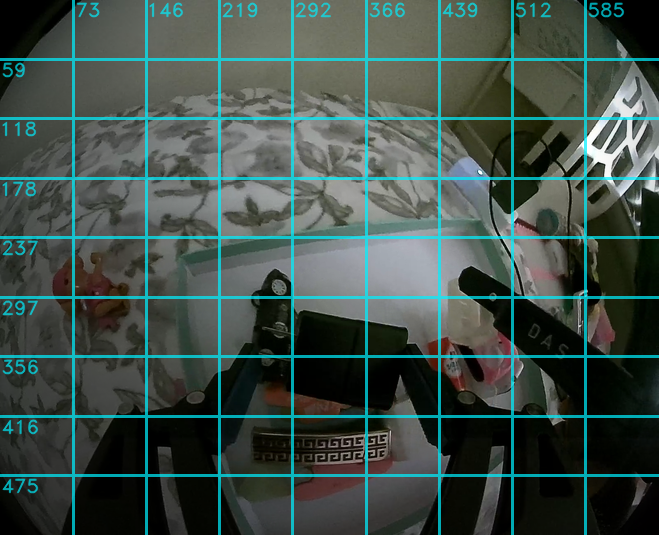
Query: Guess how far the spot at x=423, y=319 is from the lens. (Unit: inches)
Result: I'd estimate 8.0in.
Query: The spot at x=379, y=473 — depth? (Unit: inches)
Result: 5.1in or so.
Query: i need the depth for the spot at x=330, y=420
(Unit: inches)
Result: 5.4in, roughly.
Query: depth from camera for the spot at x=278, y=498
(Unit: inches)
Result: The camera is 5.0in from the spot at x=278, y=498.
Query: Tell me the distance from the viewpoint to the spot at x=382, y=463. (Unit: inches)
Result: I'd say 5.2in.
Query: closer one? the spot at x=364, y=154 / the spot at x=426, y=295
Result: It looks like the spot at x=426, y=295 is nearer.
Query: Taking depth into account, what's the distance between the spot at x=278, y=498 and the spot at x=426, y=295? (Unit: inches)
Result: That's roughly 8.0in.
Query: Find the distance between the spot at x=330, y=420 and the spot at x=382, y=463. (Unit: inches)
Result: I get 1.9in.
